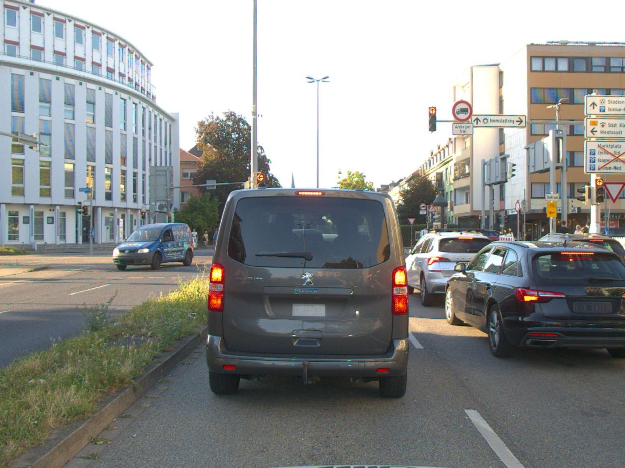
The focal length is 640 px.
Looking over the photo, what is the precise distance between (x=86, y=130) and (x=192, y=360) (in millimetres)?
60235

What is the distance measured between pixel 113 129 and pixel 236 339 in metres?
65.1

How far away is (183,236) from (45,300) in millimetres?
13456

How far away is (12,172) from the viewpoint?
190 feet

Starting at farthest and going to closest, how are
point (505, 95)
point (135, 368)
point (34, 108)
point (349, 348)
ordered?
point (505, 95) → point (34, 108) → point (135, 368) → point (349, 348)

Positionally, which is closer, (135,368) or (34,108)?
(135,368)

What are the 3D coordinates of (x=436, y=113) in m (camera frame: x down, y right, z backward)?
(-3.98, 4.31, -22.00)

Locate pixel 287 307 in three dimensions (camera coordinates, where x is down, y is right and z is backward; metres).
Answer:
(0.60, -0.21, -5.46)

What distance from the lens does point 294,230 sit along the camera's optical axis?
221 inches

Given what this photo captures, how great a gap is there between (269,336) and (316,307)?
0.47m

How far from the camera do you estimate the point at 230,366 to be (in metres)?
5.47

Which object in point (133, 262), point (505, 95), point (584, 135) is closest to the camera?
point (584, 135)

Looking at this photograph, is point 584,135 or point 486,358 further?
point 584,135

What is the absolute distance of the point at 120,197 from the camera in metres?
67.6

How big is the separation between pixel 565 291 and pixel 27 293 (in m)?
13.9

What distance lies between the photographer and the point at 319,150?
185 feet

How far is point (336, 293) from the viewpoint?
5.48 m

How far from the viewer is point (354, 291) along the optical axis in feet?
17.9

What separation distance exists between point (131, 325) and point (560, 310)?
580cm

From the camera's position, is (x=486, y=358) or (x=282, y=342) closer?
(x=282, y=342)

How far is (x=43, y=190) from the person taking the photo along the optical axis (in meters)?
64.3

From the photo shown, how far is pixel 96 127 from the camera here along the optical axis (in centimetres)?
6429

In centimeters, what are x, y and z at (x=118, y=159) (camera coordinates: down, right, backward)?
(-740, -2016, -6725)
